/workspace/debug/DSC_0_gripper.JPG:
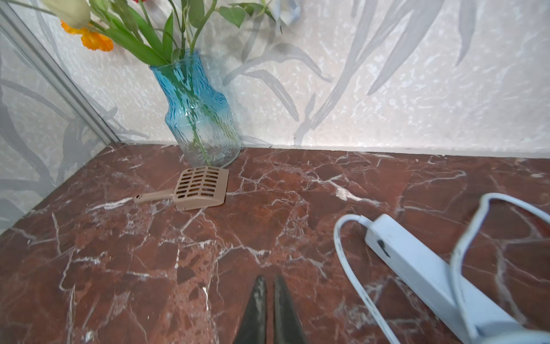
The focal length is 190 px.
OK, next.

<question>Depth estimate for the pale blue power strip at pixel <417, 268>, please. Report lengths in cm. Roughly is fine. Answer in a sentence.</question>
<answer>It's about 19 cm away.</answer>
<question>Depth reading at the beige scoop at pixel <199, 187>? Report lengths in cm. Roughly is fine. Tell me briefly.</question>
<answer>Somewhere near 36 cm.</answer>
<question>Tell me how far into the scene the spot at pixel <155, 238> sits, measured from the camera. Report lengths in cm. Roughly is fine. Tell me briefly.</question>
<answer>33 cm from the camera.</answer>
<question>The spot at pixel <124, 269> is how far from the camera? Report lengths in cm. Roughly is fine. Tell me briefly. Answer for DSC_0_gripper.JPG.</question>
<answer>Close to 30 cm.</answer>
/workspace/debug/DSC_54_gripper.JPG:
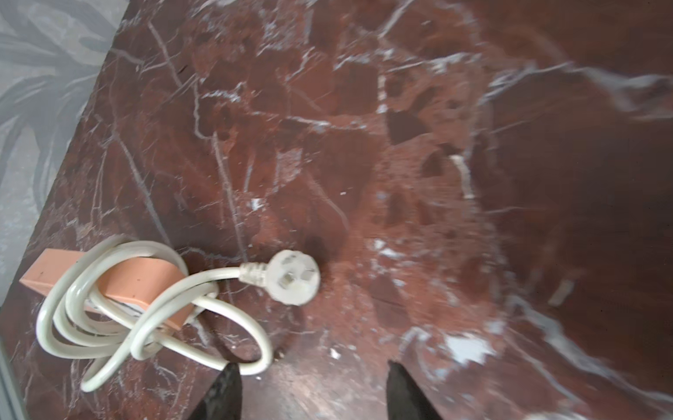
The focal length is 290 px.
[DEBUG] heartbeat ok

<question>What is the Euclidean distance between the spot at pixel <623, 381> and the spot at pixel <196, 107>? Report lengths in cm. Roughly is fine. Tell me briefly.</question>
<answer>Roughly 36 cm.</answer>
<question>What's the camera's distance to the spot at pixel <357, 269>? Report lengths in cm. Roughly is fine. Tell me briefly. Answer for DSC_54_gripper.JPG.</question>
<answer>About 20 cm.</answer>
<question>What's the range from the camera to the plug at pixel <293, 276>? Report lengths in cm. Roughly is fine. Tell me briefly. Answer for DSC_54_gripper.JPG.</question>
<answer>Somewhere near 19 cm.</answer>
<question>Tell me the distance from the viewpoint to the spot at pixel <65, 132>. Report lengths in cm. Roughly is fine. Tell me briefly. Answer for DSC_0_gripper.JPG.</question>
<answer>Maybe 52 cm.</answer>
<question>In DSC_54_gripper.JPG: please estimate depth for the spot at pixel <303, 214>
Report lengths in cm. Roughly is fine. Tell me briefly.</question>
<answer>22 cm or so.</answer>
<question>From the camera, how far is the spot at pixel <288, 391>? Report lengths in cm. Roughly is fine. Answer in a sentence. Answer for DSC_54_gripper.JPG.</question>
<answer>It's 20 cm away.</answer>
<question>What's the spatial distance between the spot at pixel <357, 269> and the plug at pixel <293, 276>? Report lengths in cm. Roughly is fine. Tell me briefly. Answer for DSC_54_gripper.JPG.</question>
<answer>approx 4 cm</answer>
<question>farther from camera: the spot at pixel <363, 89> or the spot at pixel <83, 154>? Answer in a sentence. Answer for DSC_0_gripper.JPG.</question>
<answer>The spot at pixel <83, 154>, it's more distant.</answer>
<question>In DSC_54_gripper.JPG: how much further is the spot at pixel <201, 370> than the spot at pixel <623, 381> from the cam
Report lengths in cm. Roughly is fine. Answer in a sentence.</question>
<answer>The spot at pixel <201, 370> sits 9 cm further back.</answer>
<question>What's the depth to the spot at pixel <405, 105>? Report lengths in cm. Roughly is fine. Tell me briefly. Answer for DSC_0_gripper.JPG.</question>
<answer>Estimated at 34 cm.</answer>
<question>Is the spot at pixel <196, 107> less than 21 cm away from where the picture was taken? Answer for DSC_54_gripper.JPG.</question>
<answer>No.</answer>
